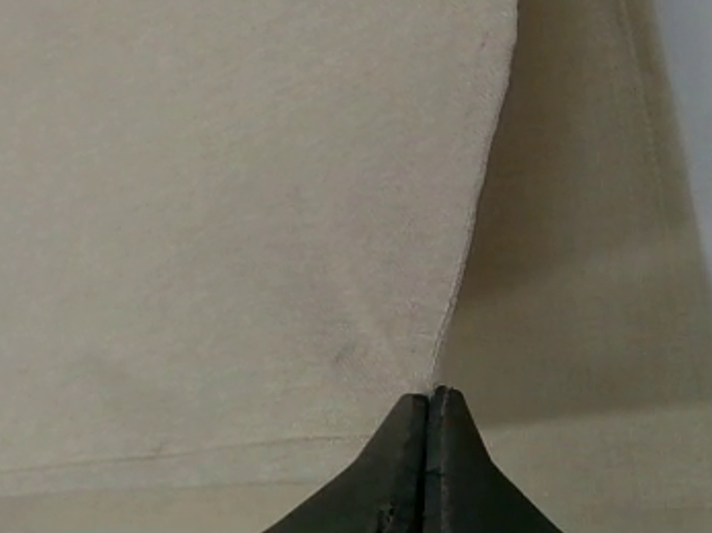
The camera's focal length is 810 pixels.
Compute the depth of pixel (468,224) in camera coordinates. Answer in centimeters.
Roughly 25.6 cm
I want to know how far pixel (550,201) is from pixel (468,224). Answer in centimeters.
Roughly 2.7 cm
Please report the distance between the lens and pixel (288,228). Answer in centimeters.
Roughly 29.0 cm
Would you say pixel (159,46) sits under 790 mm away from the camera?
Yes
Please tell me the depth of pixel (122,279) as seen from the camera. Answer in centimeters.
Roughly 33.4 cm
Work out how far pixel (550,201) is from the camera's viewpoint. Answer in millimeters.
Roughly 246 mm
